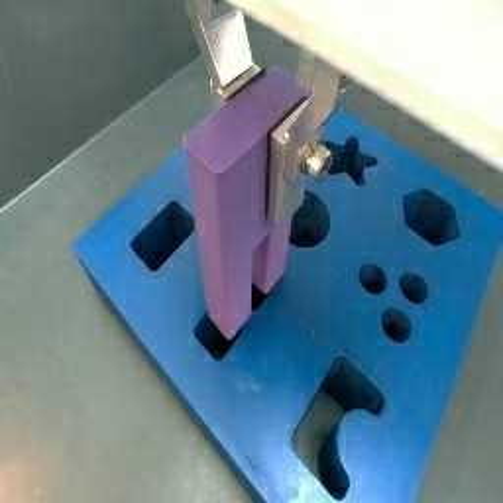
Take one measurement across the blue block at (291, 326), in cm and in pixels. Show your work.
Real span ≈ 23.7 cm
Edges: (187, 405), (470, 193)
Span in pixels = sqrt((470 - 187)^2 + (405 - 193)^2) = 354 px
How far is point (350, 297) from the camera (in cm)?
19.5
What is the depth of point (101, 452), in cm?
19.8
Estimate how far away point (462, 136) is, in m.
0.064
